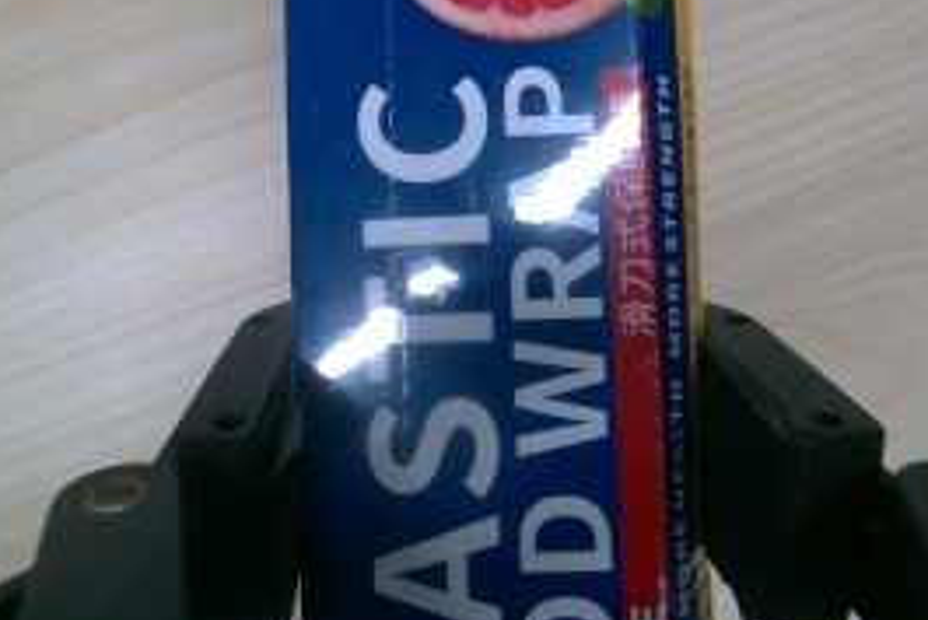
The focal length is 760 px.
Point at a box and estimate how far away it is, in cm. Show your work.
Location: (492, 124)
Edges: (294, 313), (697, 301)
Span in pixels = √((697 − 294)² + (313 − 301)²) = 403 px
Physical span ≈ 4.2 cm
Distance from the camera = focal length × physical span ÷ span in pixels = 760 × 4.2 ÷ 403 = 7.9 cm
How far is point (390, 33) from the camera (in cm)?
7.9
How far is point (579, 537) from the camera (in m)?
0.075
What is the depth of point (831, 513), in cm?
6.9
